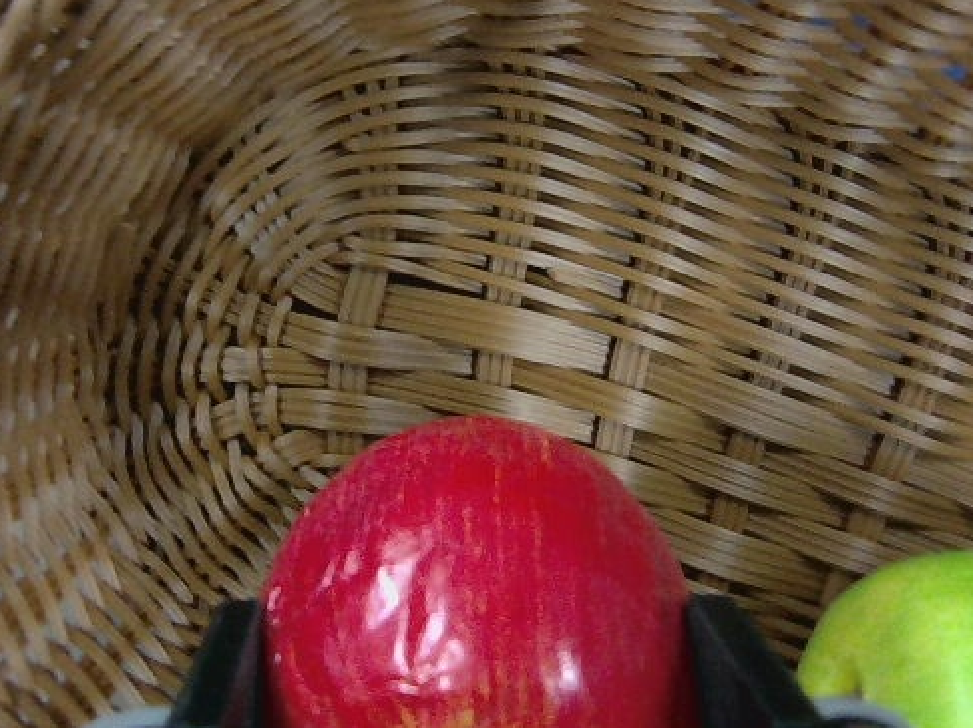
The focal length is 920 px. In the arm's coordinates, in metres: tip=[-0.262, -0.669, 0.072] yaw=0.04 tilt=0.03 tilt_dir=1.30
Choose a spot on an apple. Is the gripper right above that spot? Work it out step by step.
Apple: at (472, 595)
Where the gripper would land: (474, 645)
Gap right in the picture ~ -0.002 m
Gap up in the picture ~ 0.019 m
Picture right, in the arm's axes = (cos(yaw), sin(yaw)) = (cos(0.04), sin(0.04)) = (0.999, 0.040)
Picture up, in the arm's axes = (-sin(yaw), cos(yaw)) = (-0.040, 0.999)
Move = gap right * picture right + gap up * picture up = -0.002 * (0.999, 0.040) + 0.019 * (-0.040, 0.999) = (-0.003, 0.019) m
Goal = tip + move = (-0.262, -0.669) + (-0.003, 0.019) = (-0.265, -0.650) m
Length of the move = sqrt((-0.003)**2 + 0.019**2) = 0.019 m
Lined up (within 0.02 m)? 0.019 < 0.02, so yes
